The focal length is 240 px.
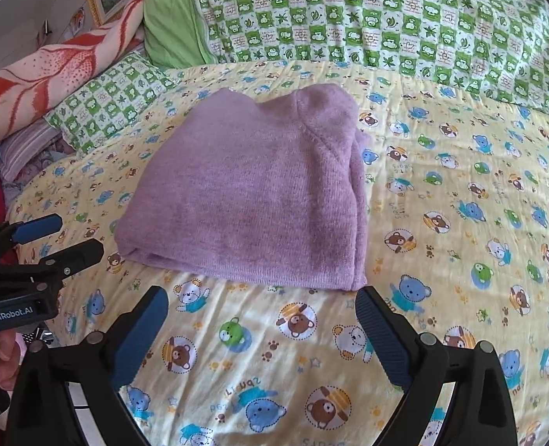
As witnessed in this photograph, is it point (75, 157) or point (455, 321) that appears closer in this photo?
point (455, 321)

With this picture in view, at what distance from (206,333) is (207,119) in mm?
249

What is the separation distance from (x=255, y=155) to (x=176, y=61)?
65.2 cm

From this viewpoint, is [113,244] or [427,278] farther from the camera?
[113,244]

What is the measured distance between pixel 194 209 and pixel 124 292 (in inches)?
4.60

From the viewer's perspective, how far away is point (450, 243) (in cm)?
18.3

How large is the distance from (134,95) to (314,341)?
2.272ft

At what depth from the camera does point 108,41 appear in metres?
0.408

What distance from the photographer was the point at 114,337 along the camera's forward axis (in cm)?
6.2

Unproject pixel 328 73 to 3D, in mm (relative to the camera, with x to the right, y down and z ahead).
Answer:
(114, -303, 412)

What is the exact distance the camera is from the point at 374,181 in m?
0.275

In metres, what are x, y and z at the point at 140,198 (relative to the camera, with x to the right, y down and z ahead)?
(-0.131, -0.024, 0.208)

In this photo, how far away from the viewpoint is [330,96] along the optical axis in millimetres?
254

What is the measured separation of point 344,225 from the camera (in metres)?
0.161

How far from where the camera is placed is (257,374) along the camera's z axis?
15.0 centimetres

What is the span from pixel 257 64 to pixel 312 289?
540 mm

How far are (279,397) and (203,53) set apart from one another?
0.760 metres

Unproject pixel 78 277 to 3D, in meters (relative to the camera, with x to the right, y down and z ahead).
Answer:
(-0.243, 0.069, 0.218)

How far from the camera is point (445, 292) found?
15.2 cm

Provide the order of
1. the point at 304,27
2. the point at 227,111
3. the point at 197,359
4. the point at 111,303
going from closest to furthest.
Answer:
the point at 197,359
the point at 111,303
the point at 227,111
the point at 304,27

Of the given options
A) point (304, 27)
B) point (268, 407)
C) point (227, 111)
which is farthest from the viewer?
point (304, 27)

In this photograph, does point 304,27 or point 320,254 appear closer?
point 320,254

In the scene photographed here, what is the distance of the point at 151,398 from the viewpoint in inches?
5.35
